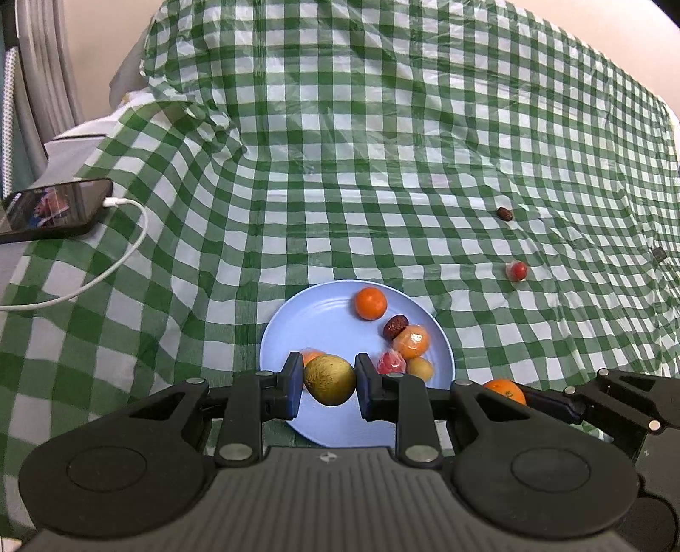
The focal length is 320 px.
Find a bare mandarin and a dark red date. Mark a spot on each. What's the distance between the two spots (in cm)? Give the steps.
Bare mandarin: pixel (371, 303), depth ≈ 34.8 cm
Dark red date: pixel (395, 326), depth ≈ 33.7 cm
Offset across the image ≈ 3.5 cm
Depth offset = 34.8 − 33.7 = 1.1 cm
Distance = √(offset across the image² + depth offset²) = √(3.5² + 1.1²) = 3.7 cm
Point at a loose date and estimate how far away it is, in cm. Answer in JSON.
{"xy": [504, 213], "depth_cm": 51.4}
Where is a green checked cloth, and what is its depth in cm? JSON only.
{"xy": [340, 170], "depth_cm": 55.7}
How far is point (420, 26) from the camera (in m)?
0.442
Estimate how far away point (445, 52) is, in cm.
47.4
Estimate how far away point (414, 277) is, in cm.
41.3
